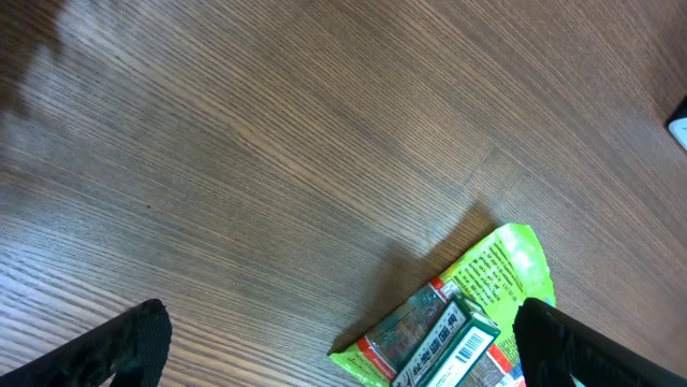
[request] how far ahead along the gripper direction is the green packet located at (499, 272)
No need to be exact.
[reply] About 15 centimeters
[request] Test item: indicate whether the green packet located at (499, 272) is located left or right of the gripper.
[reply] Right
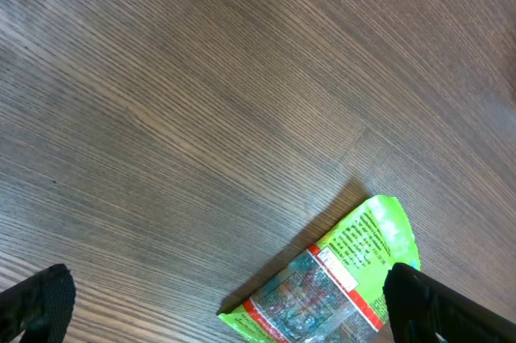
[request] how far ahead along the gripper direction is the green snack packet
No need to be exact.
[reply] About 12 centimeters
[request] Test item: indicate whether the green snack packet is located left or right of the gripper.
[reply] Right
